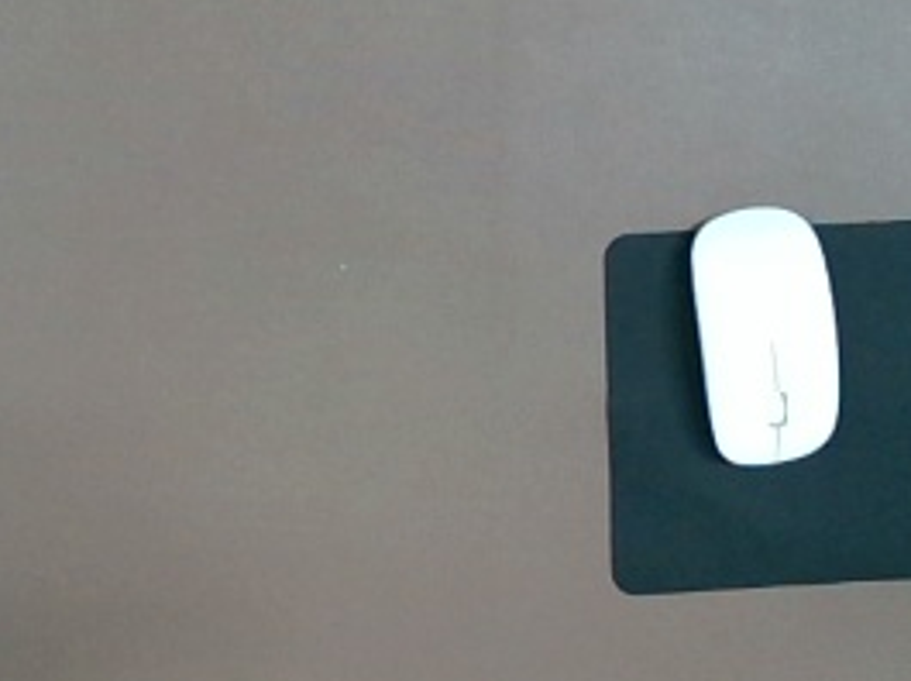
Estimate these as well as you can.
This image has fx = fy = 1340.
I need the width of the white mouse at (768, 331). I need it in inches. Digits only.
2.2
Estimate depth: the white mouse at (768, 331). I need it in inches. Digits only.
22.5
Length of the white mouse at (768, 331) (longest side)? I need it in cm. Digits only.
11.1
